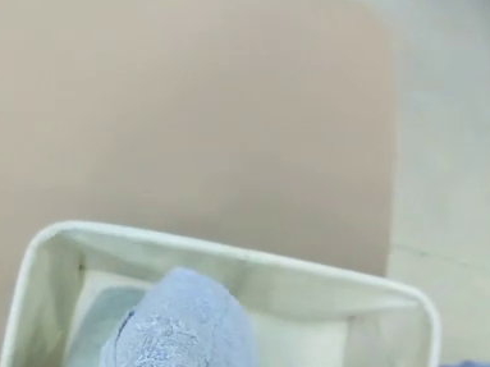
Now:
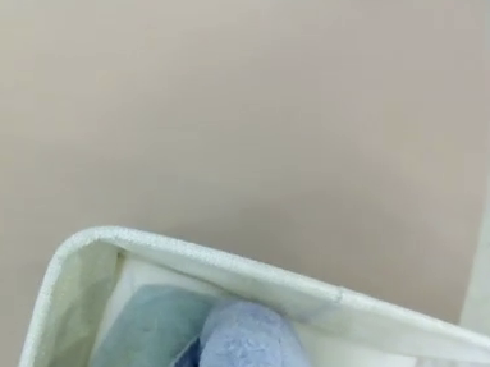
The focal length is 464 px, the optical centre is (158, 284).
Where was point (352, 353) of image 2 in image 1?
[289, 331]
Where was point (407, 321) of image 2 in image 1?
[309, 271]
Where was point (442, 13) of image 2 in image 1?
[341, 40]
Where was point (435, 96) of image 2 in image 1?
[339, 111]
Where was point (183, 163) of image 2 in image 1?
[128, 189]
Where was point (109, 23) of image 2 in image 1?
[60, 81]
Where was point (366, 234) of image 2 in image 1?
[288, 231]
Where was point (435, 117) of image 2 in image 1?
[340, 127]
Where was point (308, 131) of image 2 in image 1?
[230, 152]
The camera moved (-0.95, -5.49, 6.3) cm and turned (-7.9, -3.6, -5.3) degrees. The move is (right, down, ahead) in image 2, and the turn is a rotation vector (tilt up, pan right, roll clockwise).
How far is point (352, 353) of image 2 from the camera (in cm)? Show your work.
Same point in image 1: (289, 331)
Lens distortion: too large to triangulate
Estimated depth ≈ 33.7 cm
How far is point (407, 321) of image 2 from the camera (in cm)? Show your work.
Same point in image 1: (309, 271)
Lens distortion: too large to triangulate
Estimated depth ≈ 20.7 cm
